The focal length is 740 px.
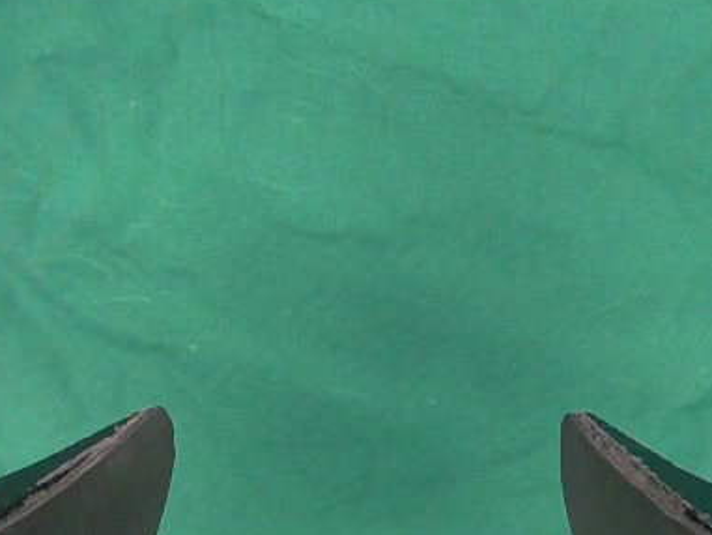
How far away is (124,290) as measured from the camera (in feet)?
0.92

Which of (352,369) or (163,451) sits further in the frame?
(352,369)

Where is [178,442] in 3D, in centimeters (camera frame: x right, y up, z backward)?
(-6.8, -6.8, -28.2)

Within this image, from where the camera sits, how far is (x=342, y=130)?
0.28 meters

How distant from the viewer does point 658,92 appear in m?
0.27

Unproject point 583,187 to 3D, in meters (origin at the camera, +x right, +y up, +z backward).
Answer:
(0.085, 0.029, -0.275)

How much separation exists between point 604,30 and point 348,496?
199mm

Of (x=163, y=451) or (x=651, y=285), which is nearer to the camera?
(x=163, y=451)

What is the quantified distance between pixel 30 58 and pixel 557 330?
0.710 ft

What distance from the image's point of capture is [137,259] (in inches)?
10.96

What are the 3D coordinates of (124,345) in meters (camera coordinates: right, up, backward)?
(-0.087, -0.030, -0.280)

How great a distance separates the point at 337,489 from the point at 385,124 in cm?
14.0

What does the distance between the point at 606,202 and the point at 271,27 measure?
138mm

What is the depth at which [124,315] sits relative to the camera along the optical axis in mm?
279

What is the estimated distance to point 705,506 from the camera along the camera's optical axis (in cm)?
8.8

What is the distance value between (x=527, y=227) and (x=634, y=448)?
6.62 inches

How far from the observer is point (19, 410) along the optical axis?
0.28 meters

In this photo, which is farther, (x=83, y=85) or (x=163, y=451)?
(x=83, y=85)

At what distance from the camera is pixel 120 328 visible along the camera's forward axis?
28.0cm

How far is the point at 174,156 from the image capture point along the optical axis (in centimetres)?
27.6

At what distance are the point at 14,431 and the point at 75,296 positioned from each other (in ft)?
0.19
